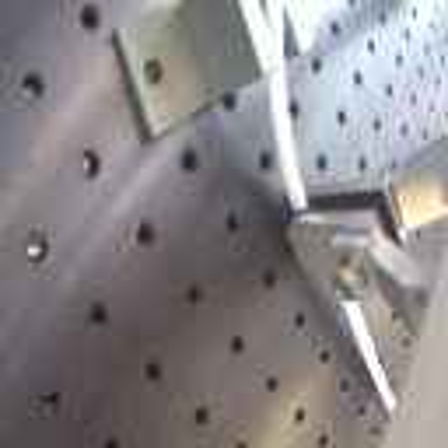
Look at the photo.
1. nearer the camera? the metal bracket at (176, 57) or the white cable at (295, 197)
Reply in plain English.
The closer one is the metal bracket.
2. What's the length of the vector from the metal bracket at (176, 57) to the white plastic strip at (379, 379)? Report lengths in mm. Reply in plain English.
approx 168 mm
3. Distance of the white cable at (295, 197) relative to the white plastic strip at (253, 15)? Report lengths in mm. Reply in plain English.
Straight line: 58 mm.
